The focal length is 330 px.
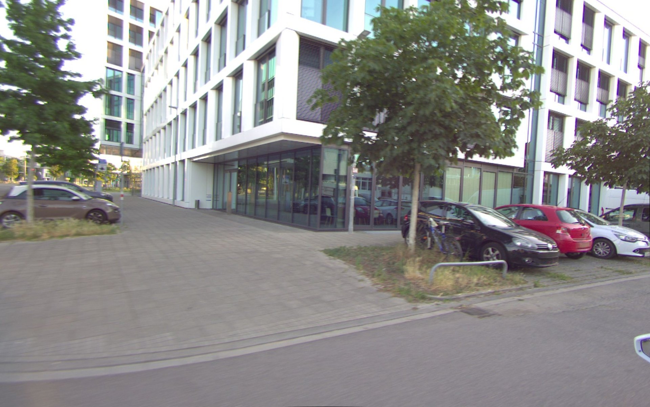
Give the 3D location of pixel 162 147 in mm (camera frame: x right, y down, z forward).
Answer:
(-15706, -5363, 31766)

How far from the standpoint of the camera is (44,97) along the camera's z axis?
10.3m

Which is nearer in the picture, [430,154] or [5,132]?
[430,154]

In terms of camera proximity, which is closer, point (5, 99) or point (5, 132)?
point (5, 99)

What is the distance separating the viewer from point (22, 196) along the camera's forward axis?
1127 cm

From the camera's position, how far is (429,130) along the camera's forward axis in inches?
233

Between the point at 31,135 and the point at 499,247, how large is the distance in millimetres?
12262

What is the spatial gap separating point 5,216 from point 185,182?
12094 millimetres

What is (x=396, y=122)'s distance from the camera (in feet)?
21.1

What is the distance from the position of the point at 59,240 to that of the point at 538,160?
72.3 feet

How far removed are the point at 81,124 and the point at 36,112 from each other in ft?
3.47

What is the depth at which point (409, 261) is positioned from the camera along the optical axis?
6739 millimetres

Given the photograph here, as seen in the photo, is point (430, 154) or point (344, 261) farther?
point (344, 261)

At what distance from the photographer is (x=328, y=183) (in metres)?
32.7

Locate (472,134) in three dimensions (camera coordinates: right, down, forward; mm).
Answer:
(2617, -1238, 6008)

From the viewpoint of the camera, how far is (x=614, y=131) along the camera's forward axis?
11603 millimetres

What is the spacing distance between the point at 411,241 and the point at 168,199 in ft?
82.2

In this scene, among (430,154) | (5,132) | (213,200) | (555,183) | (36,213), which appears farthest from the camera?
(213,200)

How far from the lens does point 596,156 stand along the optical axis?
12.8 m

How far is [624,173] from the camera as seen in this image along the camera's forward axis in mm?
10827

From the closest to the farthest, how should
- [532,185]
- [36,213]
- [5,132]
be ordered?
[5,132] → [36,213] → [532,185]

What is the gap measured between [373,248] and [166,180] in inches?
1028

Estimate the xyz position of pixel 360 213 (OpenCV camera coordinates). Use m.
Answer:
(1.73, 0.40, 17.38)
